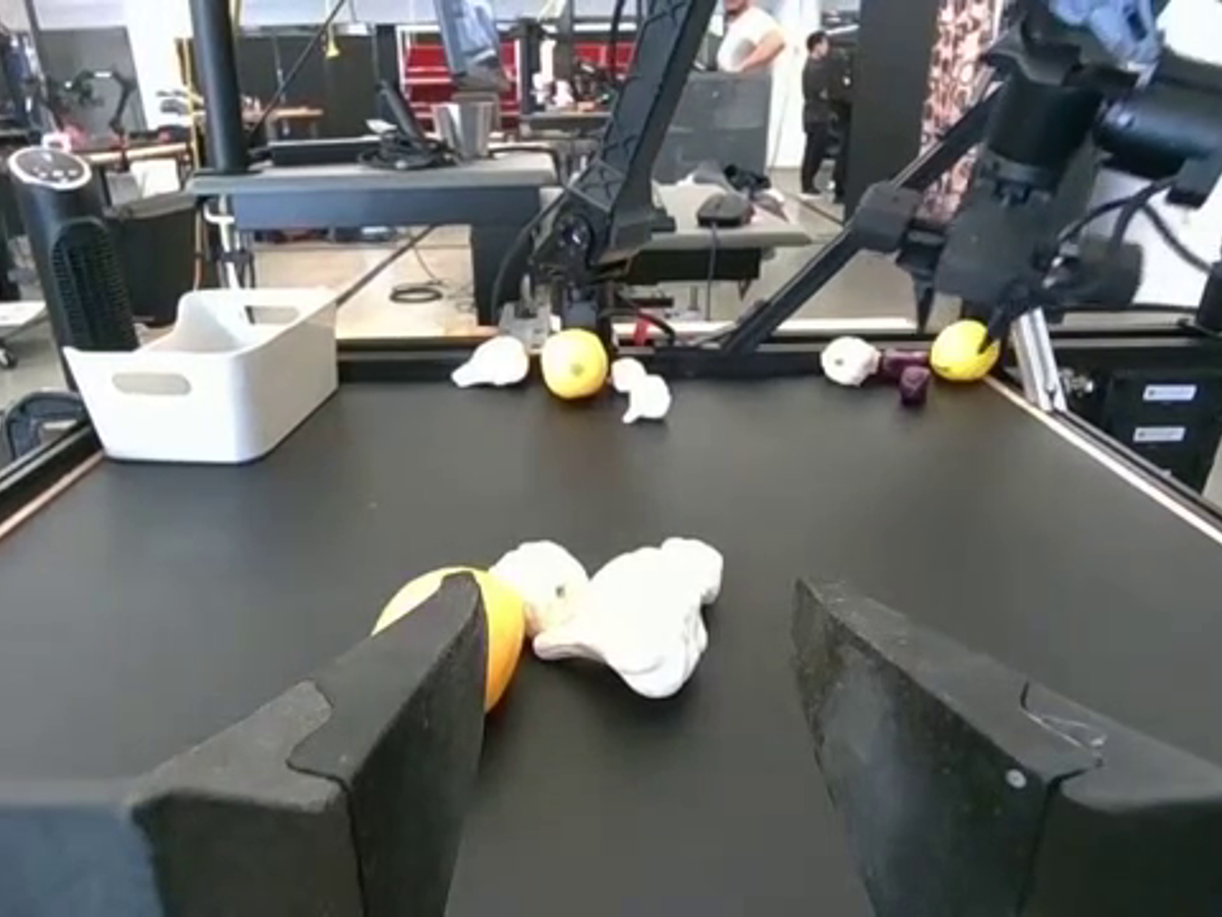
**Question:** Would a 0.02 meters slot accommodate the round yellow fruit located at x=574, y=357 widthwise? Reply YES or NO.
**Answer:** NO.

**Question:** Let me know the depth of the white basket.
**Answer:** 0.582 meters.

